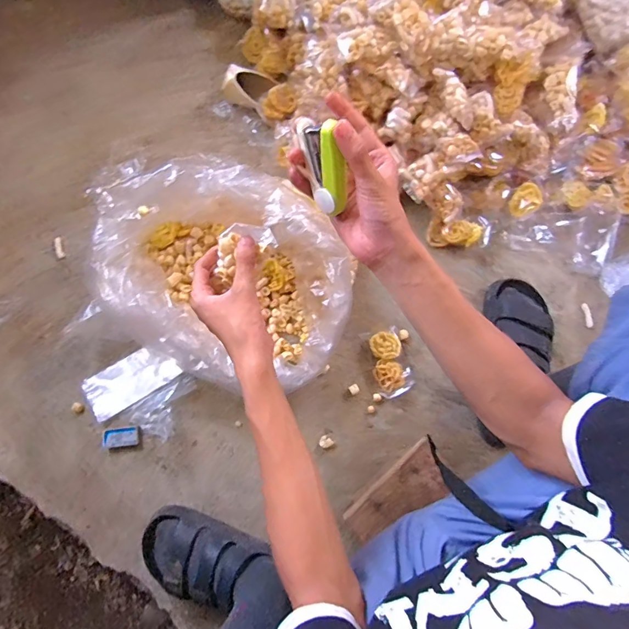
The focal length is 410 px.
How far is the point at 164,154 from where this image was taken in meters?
0.756

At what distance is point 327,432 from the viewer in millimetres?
677

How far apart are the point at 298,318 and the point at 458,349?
0.342 m

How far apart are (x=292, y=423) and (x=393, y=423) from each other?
0.317 metres

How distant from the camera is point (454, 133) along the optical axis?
0.660 metres

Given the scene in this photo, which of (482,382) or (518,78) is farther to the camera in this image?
(518,78)

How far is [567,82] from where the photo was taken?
2.217 ft

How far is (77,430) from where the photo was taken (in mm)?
662

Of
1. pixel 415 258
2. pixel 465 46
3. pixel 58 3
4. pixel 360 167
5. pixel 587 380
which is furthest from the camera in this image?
pixel 58 3

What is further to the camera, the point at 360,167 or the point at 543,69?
the point at 543,69

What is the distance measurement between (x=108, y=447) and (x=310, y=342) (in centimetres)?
36.3

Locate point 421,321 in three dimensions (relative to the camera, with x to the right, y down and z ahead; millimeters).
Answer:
(108, 7, 417)

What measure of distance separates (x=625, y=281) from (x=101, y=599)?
101.2 cm

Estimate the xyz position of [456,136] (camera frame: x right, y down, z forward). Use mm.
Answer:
(224, -282, 656)

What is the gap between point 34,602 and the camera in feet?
2.253

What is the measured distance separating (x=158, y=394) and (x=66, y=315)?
20.8cm

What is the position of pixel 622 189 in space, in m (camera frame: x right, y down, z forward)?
(0.547, -0.222, 0.738)

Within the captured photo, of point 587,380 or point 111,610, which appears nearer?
point 587,380

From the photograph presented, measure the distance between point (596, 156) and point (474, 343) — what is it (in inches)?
21.72

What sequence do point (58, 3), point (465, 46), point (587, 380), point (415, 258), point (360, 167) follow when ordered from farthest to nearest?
point (58, 3) → point (465, 46) → point (587, 380) → point (415, 258) → point (360, 167)

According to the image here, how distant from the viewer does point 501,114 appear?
2.255 feet

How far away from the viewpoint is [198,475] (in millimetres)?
658

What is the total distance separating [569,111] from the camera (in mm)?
697
